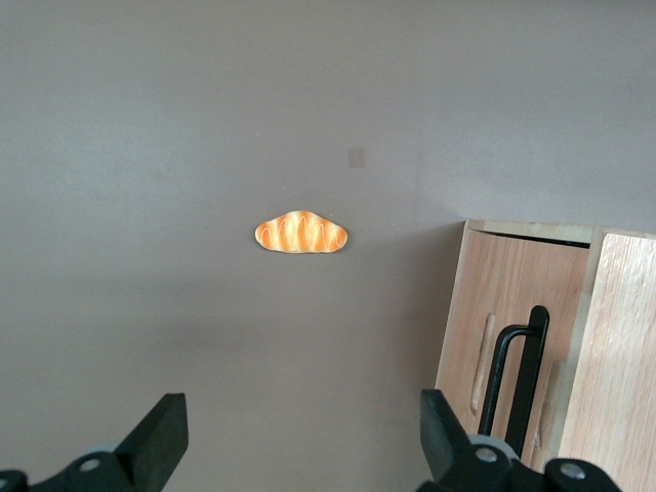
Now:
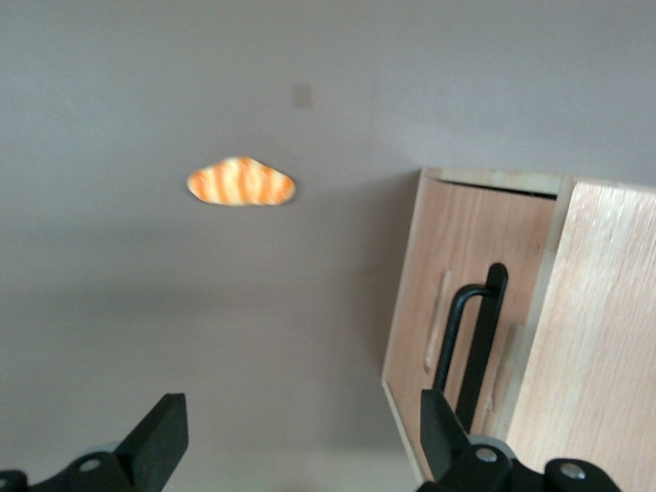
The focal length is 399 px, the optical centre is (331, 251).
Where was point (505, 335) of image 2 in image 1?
[549, 373]
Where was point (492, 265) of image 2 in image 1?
[534, 308]
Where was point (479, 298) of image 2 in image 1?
[522, 338]
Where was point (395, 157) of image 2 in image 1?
[440, 210]
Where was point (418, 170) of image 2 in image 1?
[462, 222]
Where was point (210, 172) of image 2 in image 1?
[275, 224]
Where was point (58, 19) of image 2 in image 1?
[160, 101]
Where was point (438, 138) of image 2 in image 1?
[480, 193]
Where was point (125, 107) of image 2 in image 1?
[205, 168]
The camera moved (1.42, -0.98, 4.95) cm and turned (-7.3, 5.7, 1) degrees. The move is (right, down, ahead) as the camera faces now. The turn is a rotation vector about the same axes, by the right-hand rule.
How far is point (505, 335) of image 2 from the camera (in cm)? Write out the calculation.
In image 1: (549, 373)
Lens distortion: small
Corrected for the turn = (549, 373) rotated by (7.3, -5.7, -1) degrees = (496, 312)
Parallax in y = 312 - 335 = -23 px
Pixels from centre = 312 - 251 = 61 px
Depth = (focal length * move down - pixels from centre * move ahead) / parallax = (399 * (-0.98) - 61 * 4.95) / (-23) = (-391.02 - 301.95) / (-23) = -692.97 / (-23) = 30.1 cm
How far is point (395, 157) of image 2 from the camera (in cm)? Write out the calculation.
In image 1: (440, 210)
Lens distortion: small
Corrected for the turn = (440, 210) rotated by (7.3, -5.7, -1) degrees = (399, 158)
Parallax in x = 399 - 395 = 4 px, too small to triangulate
Depth: about 55.7 cm
